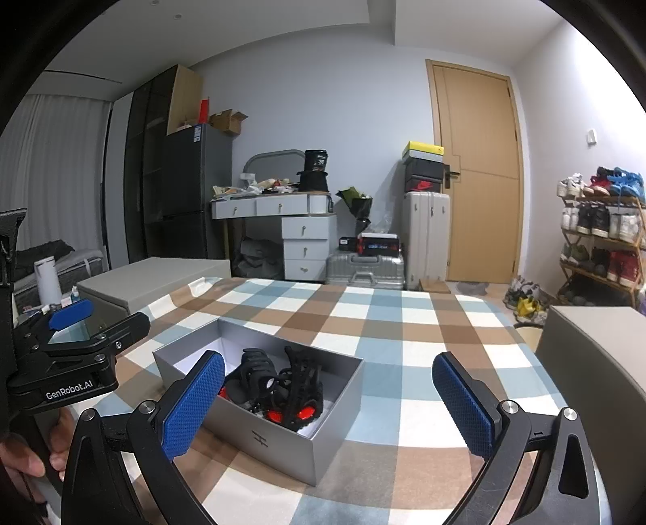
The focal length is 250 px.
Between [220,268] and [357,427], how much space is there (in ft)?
1.910

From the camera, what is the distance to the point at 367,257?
4.766 feet

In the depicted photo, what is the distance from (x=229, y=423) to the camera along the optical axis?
0.155 metres

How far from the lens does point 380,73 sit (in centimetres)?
165.0

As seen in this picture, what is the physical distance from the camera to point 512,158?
5.363ft

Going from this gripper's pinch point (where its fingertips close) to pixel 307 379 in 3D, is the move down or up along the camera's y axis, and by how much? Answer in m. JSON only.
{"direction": "down", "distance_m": 0.052}

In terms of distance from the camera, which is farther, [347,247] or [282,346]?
[347,247]

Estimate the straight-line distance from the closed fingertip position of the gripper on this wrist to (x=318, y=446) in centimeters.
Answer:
6.6

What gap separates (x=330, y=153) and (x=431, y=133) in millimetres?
919

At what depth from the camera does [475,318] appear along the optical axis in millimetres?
407

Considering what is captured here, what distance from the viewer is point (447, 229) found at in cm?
150.3

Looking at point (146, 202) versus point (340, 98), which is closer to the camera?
point (340, 98)

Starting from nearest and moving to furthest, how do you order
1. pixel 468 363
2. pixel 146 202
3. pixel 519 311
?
pixel 468 363
pixel 519 311
pixel 146 202

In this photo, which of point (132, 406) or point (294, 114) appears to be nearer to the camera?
point (132, 406)

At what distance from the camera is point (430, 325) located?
392 millimetres

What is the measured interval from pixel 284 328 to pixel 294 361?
17.8 cm

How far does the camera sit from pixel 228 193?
1.837 meters

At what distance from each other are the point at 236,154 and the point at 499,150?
98.57 inches

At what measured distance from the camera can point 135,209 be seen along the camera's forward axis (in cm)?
200.1

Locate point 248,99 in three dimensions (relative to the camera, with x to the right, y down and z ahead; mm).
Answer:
(-822, -1821, 1915)

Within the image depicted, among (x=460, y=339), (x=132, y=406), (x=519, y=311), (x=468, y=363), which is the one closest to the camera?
(x=132, y=406)

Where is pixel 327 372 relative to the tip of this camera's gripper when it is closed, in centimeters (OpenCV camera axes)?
(-0.3, 5.0, 9.3)

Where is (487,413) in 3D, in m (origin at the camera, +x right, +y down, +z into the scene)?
(0.051, 0.043, 0.060)

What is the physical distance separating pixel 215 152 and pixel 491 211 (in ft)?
8.233

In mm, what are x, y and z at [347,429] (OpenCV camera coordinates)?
(15, 129, 188)

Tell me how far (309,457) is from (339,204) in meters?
2.050

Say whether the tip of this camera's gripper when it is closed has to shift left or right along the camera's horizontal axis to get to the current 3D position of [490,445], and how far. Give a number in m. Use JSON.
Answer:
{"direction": "right", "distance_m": 0.049}
